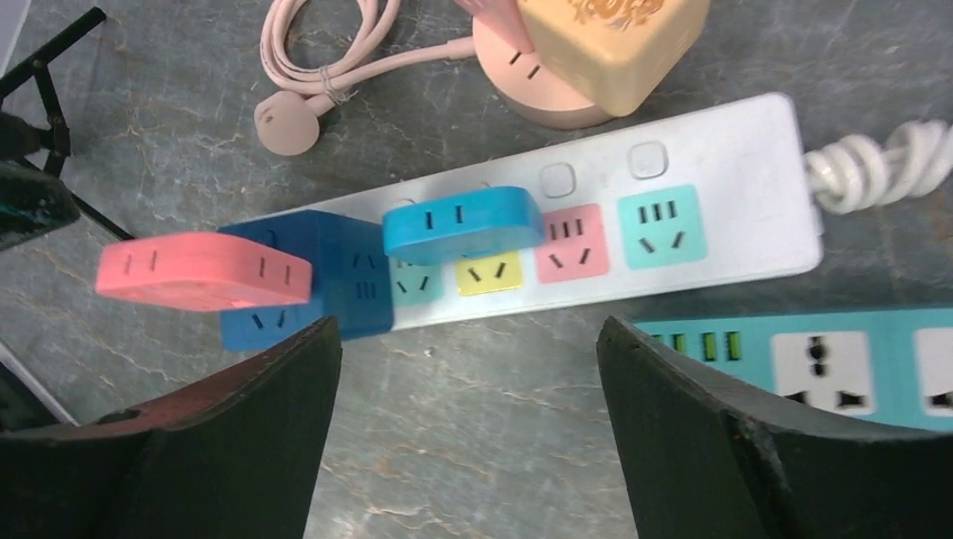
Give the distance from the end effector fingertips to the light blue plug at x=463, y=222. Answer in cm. 5.2 cm
